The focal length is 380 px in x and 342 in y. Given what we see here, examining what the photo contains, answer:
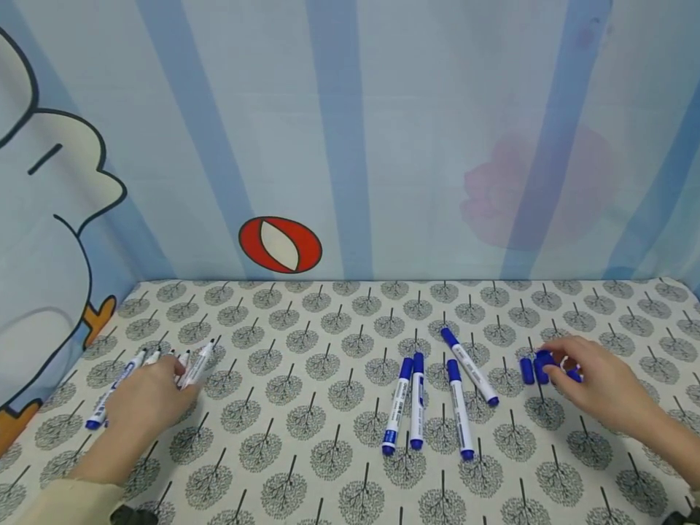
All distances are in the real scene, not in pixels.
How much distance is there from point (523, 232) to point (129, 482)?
2.103 feet

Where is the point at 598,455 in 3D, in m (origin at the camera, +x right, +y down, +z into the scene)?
(0.295, 0.255, 0.420)

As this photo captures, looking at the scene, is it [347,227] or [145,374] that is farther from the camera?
[347,227]

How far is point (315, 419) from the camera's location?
1.626 feet

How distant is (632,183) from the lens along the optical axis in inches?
20.10

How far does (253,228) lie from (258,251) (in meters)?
0.050

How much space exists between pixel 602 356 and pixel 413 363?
0.246m

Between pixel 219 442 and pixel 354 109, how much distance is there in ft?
1.611

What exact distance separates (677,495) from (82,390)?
754 mm

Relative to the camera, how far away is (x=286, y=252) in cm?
67.5

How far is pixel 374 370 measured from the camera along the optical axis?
0.545 m

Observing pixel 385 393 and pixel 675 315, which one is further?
pixel 675 315

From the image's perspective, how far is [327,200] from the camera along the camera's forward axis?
58.9 cm

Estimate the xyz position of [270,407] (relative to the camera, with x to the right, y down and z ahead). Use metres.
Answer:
(-0.104, 0.213, 0.515)

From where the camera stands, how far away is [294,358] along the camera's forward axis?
573 mm

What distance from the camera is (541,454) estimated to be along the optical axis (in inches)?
16.91

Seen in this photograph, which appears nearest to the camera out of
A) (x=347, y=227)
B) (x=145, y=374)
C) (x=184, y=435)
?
(x=145, y=374)

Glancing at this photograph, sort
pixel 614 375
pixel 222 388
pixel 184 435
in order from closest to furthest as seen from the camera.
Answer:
pixel 614 375
pixel 184 435
pixel 222 388

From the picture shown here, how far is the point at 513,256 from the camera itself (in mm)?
634

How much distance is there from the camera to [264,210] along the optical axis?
2.050ft

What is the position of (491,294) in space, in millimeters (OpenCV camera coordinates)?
(250, 62, 642)

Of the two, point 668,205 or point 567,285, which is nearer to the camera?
point 668,205

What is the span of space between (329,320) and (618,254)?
51.4cm
